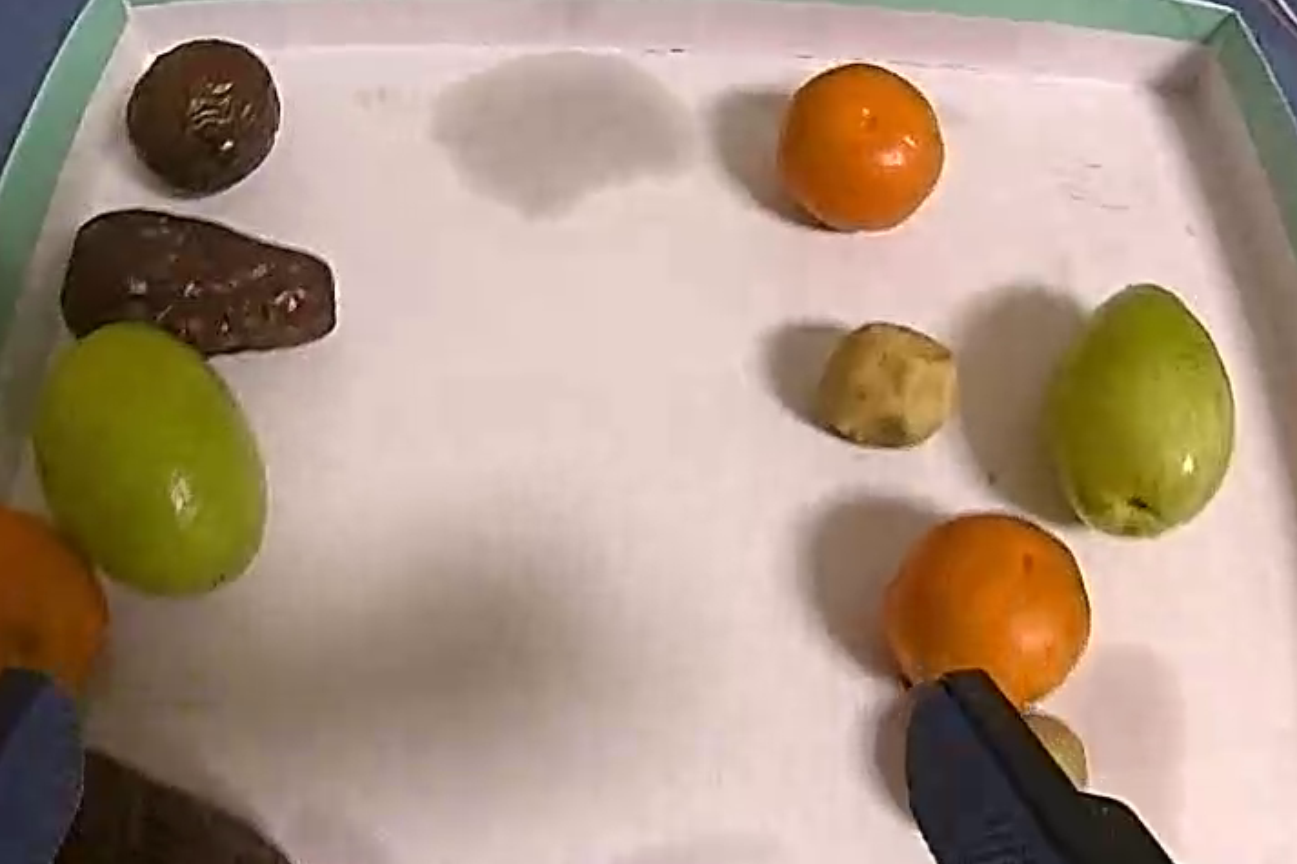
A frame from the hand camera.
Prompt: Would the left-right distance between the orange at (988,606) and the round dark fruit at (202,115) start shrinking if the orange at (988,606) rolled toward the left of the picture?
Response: yes

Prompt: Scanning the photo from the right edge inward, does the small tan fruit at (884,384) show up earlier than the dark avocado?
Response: yes

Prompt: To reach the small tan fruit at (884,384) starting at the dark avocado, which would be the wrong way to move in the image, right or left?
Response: left

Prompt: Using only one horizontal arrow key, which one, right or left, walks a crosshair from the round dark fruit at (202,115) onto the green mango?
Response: right

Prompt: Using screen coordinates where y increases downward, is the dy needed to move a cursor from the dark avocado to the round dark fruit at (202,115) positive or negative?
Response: negative

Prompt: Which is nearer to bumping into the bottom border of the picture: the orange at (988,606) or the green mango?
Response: the orange

